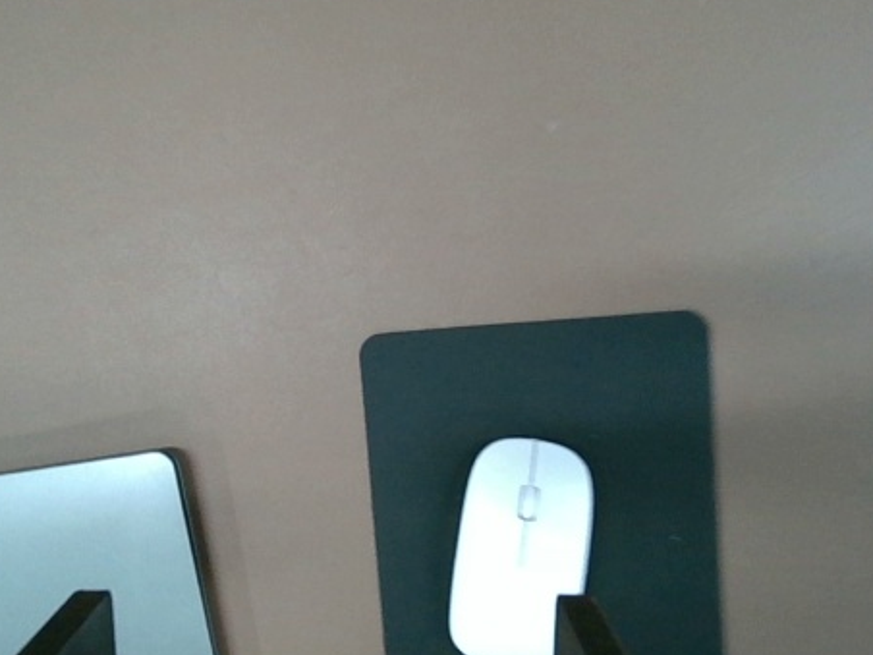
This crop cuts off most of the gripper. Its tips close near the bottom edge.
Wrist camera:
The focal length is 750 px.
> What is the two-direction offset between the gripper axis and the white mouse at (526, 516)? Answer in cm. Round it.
right by 8cm, down by 3cm
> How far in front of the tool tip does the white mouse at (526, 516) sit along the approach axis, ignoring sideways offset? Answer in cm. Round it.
approximately 17cm
